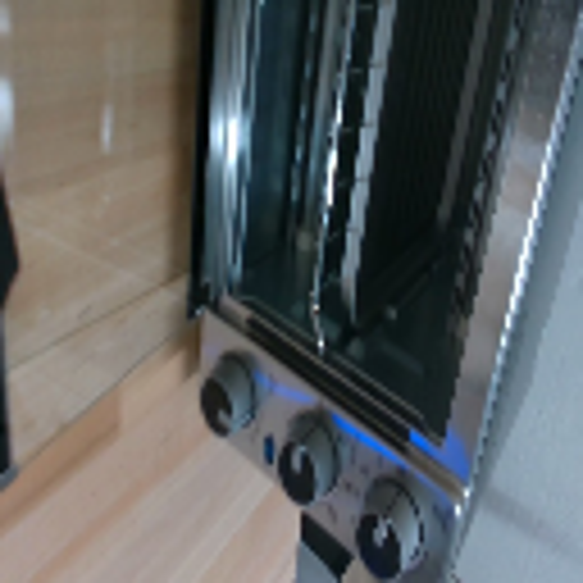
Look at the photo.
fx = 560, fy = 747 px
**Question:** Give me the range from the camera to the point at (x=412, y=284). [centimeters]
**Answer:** The camera is 45.0 cm from the point at (x=412, y=284).

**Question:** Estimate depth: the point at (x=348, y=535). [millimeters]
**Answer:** Estimated at 365 mm.

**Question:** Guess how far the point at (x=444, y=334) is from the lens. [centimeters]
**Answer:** Roughly 40.9 cm from the viewpoint.

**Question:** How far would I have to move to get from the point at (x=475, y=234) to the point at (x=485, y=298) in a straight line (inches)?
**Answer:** They're about 4.3 in apart.

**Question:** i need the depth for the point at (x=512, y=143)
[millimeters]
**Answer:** 268 mm, roughly.

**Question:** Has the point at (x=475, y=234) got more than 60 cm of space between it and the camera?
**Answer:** No

